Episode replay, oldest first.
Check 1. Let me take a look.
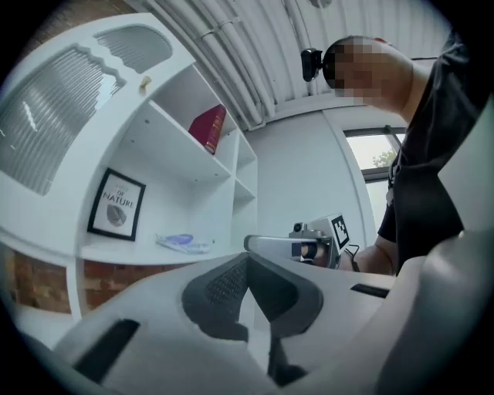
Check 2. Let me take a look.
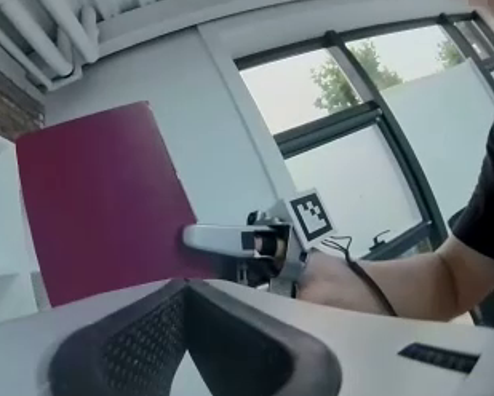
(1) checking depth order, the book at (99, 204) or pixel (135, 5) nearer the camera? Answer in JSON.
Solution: {"answer": "book at (99, 204)"}
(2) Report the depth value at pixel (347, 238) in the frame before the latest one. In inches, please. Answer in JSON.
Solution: {"answer_in": 6.6}
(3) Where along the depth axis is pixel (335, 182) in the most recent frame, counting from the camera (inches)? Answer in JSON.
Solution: {"answer_in": 59.8}
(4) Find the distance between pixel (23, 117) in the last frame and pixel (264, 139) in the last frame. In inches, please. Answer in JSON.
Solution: {"answer_in": 48.8}
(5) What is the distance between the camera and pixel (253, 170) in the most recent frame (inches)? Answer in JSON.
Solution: {"answer_in": 45.0}
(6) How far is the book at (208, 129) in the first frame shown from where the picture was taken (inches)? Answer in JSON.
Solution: {"answer_in": 15.3}
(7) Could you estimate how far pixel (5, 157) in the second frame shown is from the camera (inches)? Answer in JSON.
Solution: {"answer_in": 15.9}
